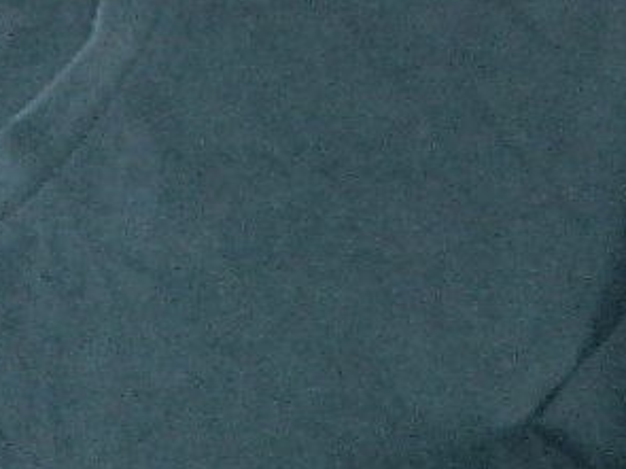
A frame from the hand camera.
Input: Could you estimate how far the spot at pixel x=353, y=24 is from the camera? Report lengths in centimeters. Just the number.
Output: 21.9
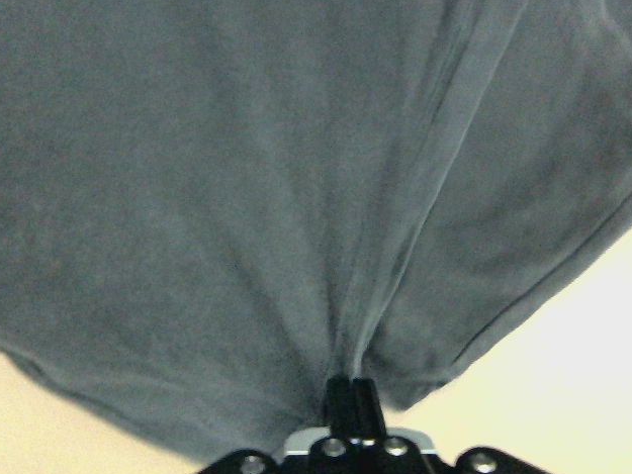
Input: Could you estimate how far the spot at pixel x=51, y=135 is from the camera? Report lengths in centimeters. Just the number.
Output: 16.3
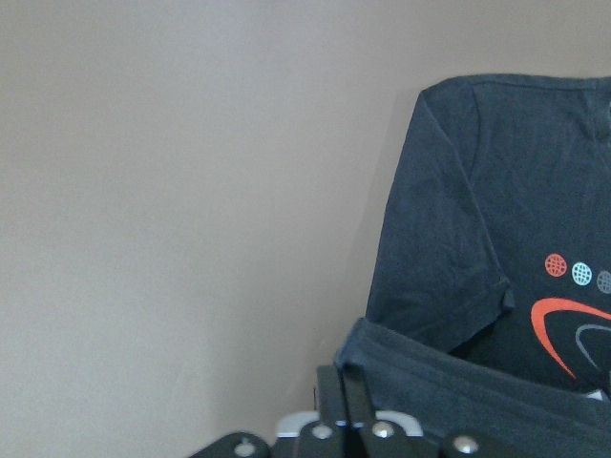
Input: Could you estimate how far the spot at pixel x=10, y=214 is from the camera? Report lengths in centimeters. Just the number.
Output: 27.4
